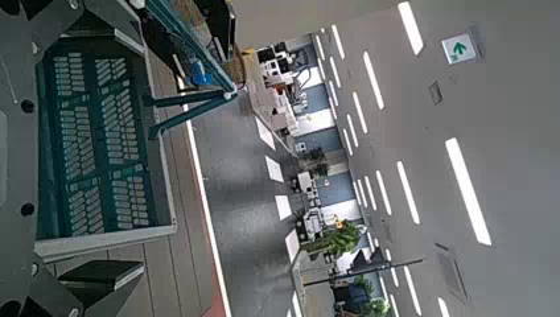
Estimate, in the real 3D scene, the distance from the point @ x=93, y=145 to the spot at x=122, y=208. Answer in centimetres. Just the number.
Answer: 9.2
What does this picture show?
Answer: A sideways view of an office-like room with rows of ceiling lights, plants and a grey floor, with a teal slotted panel and dark machine parts close to the camera.
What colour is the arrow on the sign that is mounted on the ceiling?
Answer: Green
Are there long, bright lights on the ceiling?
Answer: Yes, there are.
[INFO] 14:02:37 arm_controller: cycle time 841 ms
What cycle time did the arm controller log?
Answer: 841 ms
